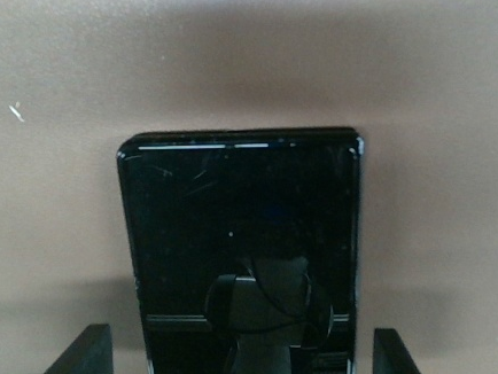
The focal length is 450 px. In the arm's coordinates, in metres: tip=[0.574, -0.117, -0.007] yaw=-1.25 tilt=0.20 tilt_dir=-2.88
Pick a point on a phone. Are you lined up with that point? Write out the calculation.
Phone: at (244, 266)
Where the gripper would land: (246, 337)
Error right in the picture: about 0.001 m
Error up in the picture: about 0.039 m
Picture right, in the arm's axes = (cos(yaw), sin(yaw)) = (cos(-1.25), sin(-1.25)) = (0.315, -0.949)
Picture up, in the arm's axes = (-sin(yaw), cos(yaw)) = (0.949, 0.315)
Move = error right * picture right + error up * picture up = 0.001 * (0.315, -0.949) + 0.039 * (0.949, 0.315) = (0.037, 0.011) m
Goal = tip + move = (0.574, -0.117) + (0.037, 0.011) = (0.611, -0.106) m
Distance to move = sqrt(0.037^2 + 0.011^2) = 0.039 m
Lined up (within 0.02 m)? 0.039 >= 0.02, so no
